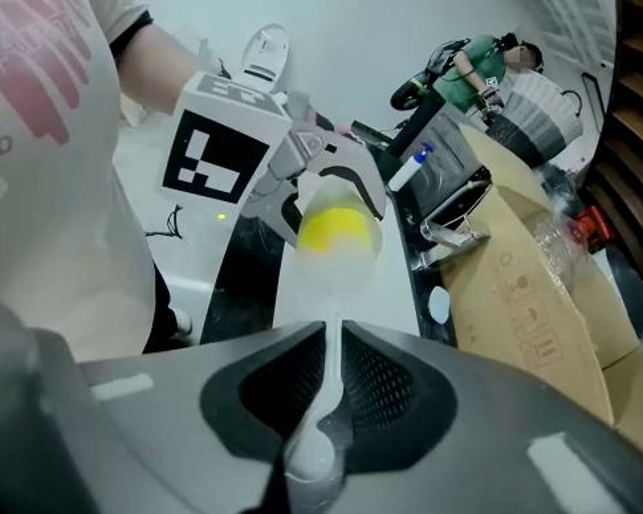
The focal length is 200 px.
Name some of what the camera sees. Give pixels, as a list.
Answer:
- white brush handle [333, 360]

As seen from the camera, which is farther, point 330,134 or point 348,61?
point 348,61

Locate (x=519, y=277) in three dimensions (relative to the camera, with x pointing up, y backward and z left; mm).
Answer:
(-52, -274, -358)

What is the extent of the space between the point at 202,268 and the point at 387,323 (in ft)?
3.528

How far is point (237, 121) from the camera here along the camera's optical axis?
0.087 m

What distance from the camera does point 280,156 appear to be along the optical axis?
0.117 metres

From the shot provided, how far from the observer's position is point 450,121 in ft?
2.425

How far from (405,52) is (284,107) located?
2360mm

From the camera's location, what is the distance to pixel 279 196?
0.562 ft

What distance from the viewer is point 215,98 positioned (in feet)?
0.241

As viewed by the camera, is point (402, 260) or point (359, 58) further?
point (359, 58)

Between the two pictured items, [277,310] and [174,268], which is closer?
[277,310]

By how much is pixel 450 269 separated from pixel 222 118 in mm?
552

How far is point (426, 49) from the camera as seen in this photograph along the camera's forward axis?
1182 millimetres

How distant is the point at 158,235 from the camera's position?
1.054 meters

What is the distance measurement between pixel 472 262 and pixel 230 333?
49.7cm

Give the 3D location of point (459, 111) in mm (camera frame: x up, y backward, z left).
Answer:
(688, -684, -671)

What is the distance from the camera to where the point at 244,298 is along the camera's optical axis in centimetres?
28.2
